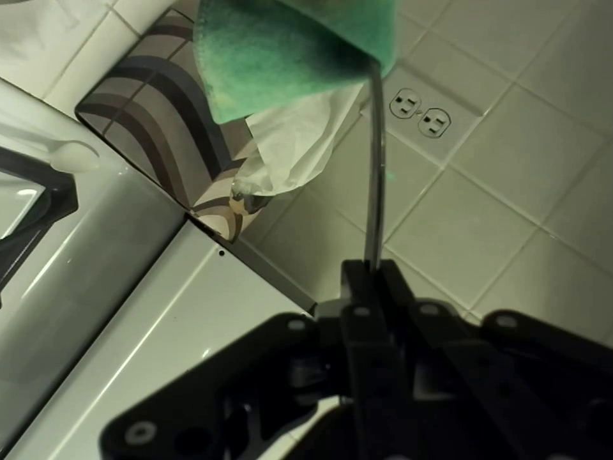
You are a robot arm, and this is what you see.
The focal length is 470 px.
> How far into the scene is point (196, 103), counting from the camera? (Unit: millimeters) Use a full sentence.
In camera coordinates, point (196, 103) has a depth of 337mm.
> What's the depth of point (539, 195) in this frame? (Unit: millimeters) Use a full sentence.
The estimated depth of point (539, 195) from the camera is 485mm.
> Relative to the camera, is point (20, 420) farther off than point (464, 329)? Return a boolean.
true
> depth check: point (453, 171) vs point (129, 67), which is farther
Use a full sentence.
Between point (453, 171) and point (129, 67), the object deeper in the scene is point (453, 171).
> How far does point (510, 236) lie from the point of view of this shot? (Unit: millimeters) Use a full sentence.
Relative to the camera, point (510, 236) sits at a depth of 485mm.
